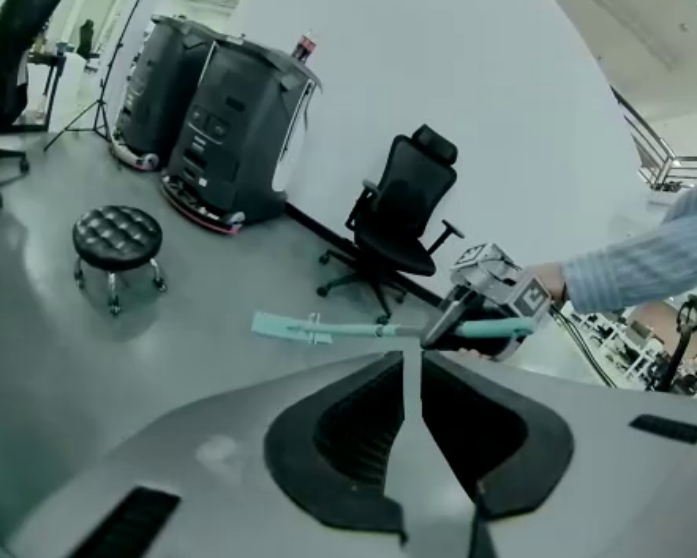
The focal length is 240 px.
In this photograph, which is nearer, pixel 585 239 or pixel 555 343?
pixel 585 239

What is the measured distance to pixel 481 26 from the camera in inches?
36.17

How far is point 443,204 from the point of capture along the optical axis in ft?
5.158

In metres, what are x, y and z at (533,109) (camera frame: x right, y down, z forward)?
(1.272, -1.186, 1.083)

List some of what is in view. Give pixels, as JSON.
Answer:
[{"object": "mop", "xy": [312, 331]}]

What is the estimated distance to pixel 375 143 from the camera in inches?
59.88

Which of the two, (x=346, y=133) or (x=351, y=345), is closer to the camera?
(x=351, y=345)

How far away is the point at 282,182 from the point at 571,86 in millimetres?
2319

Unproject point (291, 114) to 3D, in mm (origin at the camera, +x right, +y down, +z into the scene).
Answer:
(-388, -960, 1245)

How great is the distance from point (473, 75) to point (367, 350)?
190.8cm

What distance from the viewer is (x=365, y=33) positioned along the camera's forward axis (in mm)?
1179

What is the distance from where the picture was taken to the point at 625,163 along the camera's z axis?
37.89 inches

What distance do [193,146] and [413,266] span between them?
4.617ft

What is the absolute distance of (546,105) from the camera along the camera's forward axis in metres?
1.032

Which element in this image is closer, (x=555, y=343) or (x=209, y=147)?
(x=209, y=147)

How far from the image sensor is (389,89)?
132.5 centimetres

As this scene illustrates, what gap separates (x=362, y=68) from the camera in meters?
1.307

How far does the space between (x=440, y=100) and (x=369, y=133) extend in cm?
56.7
